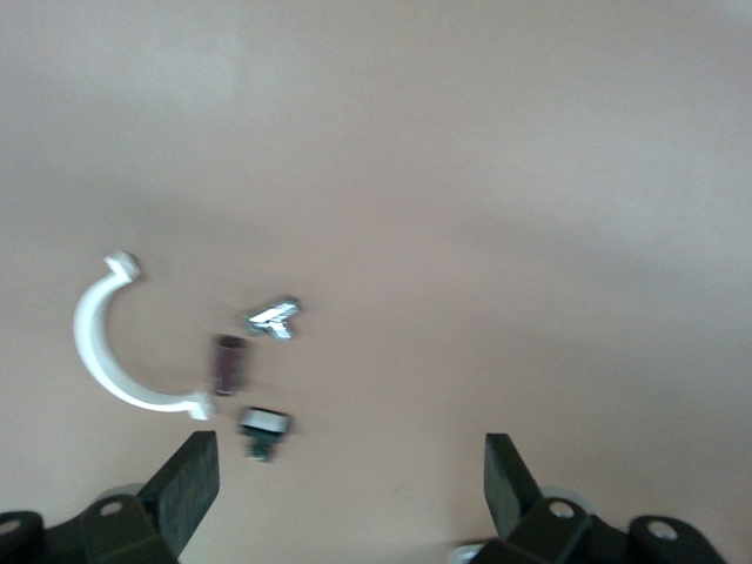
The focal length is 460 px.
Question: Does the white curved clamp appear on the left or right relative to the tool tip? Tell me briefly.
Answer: Left.

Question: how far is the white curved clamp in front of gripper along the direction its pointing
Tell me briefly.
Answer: Around 324 mm to go.

